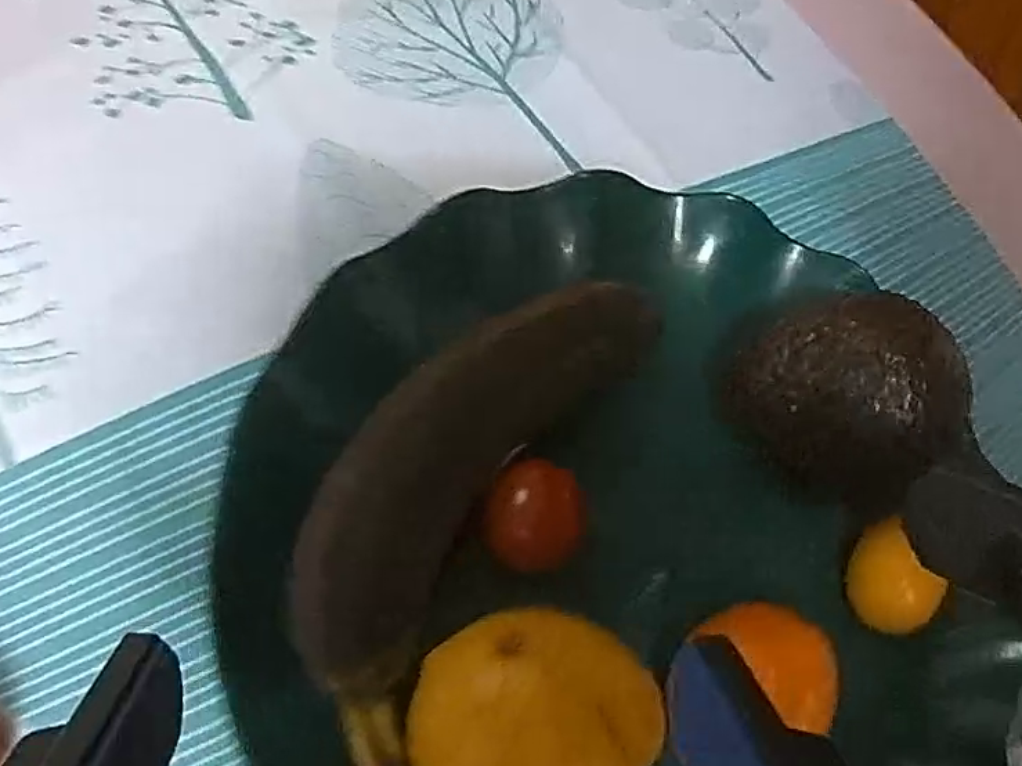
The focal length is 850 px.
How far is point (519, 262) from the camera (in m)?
0.245
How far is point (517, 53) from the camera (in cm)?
30.3
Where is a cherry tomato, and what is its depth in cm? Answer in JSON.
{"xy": [533, 516], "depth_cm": 20.0}
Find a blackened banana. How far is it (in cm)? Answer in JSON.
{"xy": [461, 437], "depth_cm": 20.2}
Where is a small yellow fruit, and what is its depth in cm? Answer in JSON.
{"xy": [892, 582], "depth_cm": 20.6}
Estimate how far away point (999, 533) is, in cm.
10.5
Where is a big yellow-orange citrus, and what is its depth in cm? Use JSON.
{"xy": [533, 725], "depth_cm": 16.0}
